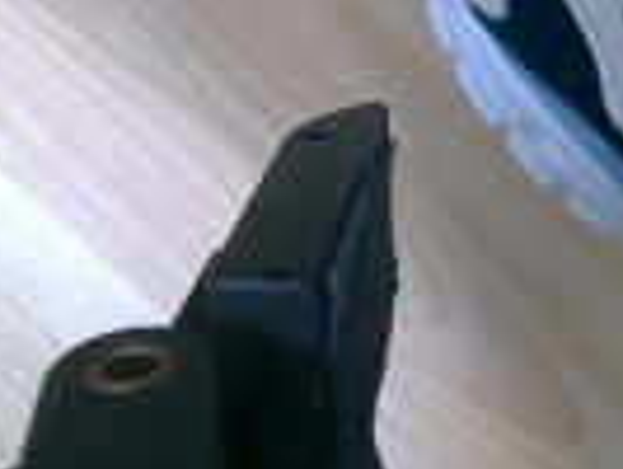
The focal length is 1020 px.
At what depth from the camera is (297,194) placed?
0.288 ft

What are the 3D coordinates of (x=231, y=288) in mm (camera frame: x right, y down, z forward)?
(-5, 4, 76)

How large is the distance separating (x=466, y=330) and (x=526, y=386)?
0.056 feet

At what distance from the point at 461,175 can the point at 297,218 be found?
0.135 m

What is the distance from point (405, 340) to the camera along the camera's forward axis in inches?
8.50

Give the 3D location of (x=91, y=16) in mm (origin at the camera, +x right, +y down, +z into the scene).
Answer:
(-47, -48, 229)

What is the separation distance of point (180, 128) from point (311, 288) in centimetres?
15.5

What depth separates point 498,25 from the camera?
6.91 inches

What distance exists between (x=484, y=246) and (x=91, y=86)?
9.1cm

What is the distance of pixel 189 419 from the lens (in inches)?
2.65

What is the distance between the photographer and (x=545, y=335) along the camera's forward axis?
0.691 ft

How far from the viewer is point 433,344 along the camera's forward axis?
0.705 ft

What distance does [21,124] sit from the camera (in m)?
0.231

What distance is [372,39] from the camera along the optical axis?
8.57 inches

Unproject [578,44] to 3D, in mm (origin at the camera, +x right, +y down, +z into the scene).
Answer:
(44, -31, 161)

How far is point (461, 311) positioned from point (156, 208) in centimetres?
6.8

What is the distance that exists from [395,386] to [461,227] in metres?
0.035

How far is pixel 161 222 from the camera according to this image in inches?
8.86
